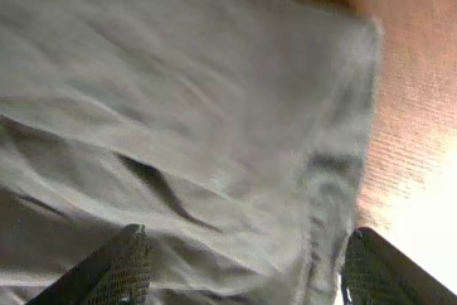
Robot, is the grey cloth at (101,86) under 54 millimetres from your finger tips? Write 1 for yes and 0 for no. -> 0
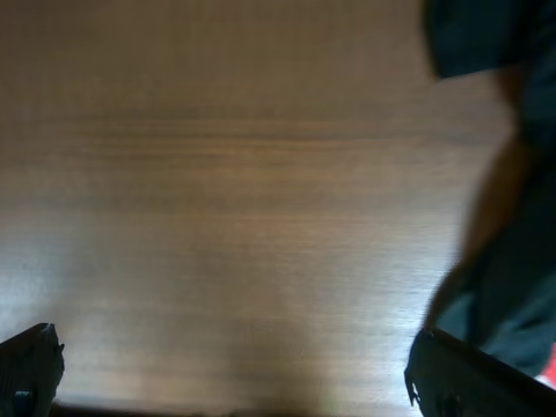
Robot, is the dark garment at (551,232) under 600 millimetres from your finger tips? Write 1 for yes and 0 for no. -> 1
